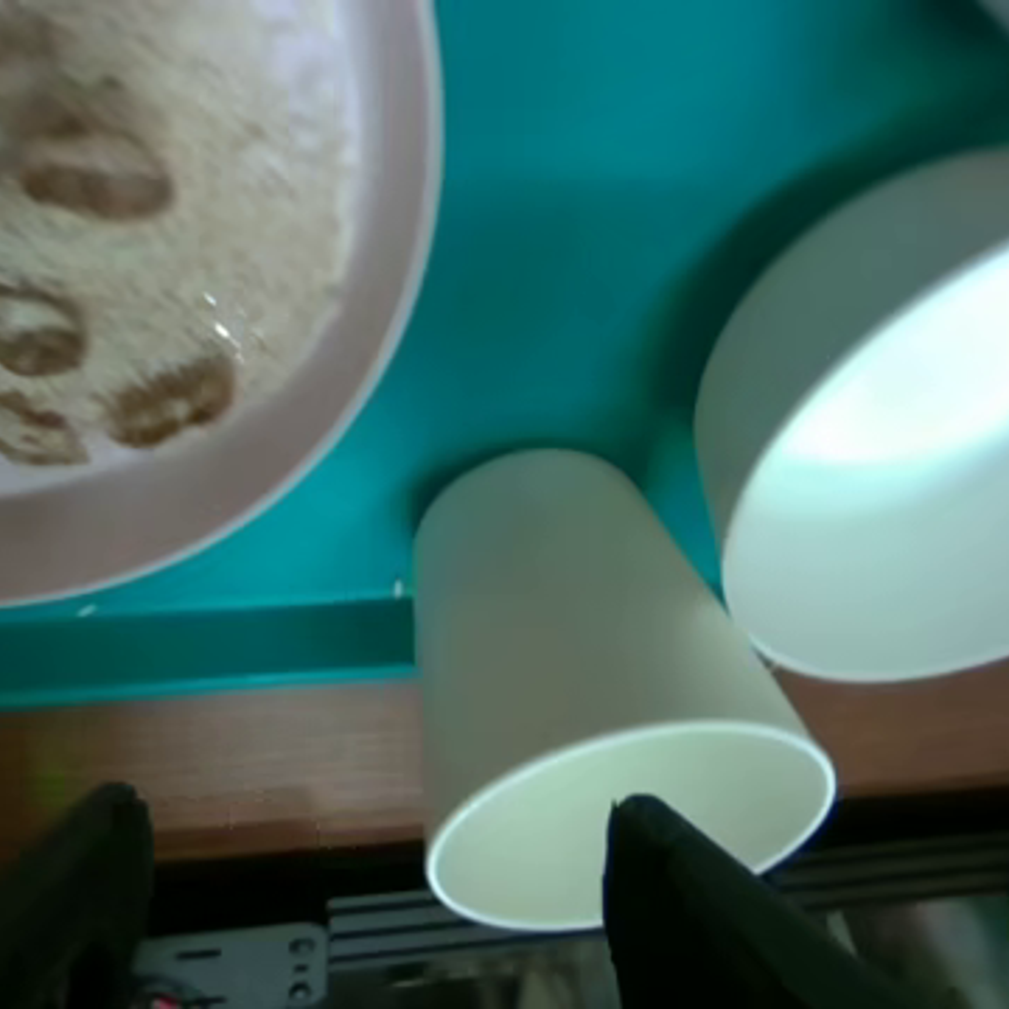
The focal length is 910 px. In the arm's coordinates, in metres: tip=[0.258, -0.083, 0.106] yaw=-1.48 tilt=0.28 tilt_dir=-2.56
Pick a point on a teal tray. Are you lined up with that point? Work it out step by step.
Teal tray: pixel (668, 127)
Where the gripper would land: (305, 335)
Offset right in the image ≈ 0.069 m
Offset up in the image ≈ 0.034 m
Image right, in the arm's axes = (cos(yaw), sin(yaw)) = (cos(-1.48), sin(-1.48)) = (0.091, -0.996)
Image up, in the arm's axes = (-sin(yaw), cos(yaw)) = (0.996, 0.091)
Move = offset right * image right + offset up * image up = 0.069 * (0.091, -0.996) + 0.034 * (0.996, 0.091) = (0.040, -0.066) m
New position = tip + move = (0.258, -0.083) + (0.040, -0.066) = (0.298, -0.149) m
Length of the move = sqrt(0.040^2 + (-0.066)^2) = 0.077 m
Lined up (within 0.02 m)? 0.077 >= 0.02, so no
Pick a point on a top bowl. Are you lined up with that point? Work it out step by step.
Top bowl: pixel (985, 416)
Where the gripper would land: (305, 335)
Offset right in the image ≈ 0.167 m
Offset up in the image ≈ -0.038 m
Image right, in the arm's axes = (cos(yaw), sin(yaw)) = (cos(-1.48), sin(-1.48)) = (0.091, -0.996)
Image up, in the arm's axes = (-sin(yaw), cos(yaw)) = (0.996, 0.091)
Move = offset right * image right + offset up * image up = 0.167 * (0.091, -0.996) + (-0.038) * (0.996, 0.091) = (-0.023, -0.170) m
New position = tip + move = (0.258, -0.083) + (-0.023, -0.170) = (0.235, -0.253) m
Length of the move = sqrt((-0.023)^2 + (-0.170)^2) = 0.172 m
Lined up (within 0.02 m)? 0.172 >= 0.02, so no
